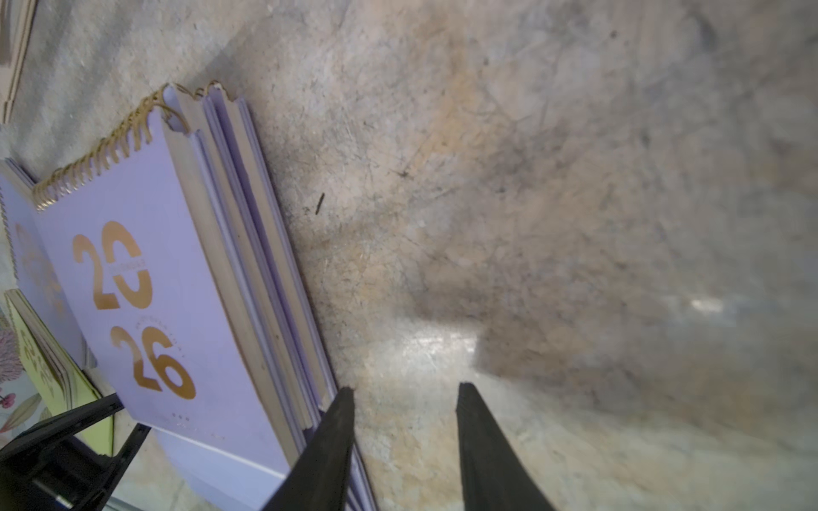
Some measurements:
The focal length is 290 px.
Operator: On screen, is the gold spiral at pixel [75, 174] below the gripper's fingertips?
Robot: No.
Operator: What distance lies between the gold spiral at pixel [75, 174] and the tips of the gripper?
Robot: Straight-line range from the fingertips to the gold spiral at pixel [75, 174]: 6.3 in.
